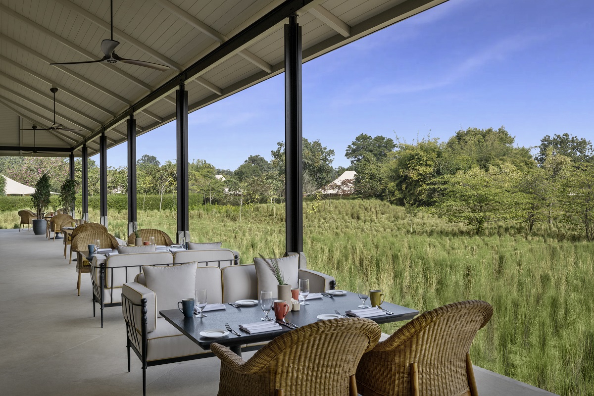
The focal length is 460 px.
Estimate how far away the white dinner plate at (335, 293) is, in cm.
346.9
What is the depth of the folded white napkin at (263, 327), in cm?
257.0
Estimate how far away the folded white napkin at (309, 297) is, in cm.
338.3
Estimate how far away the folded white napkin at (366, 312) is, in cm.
284.0
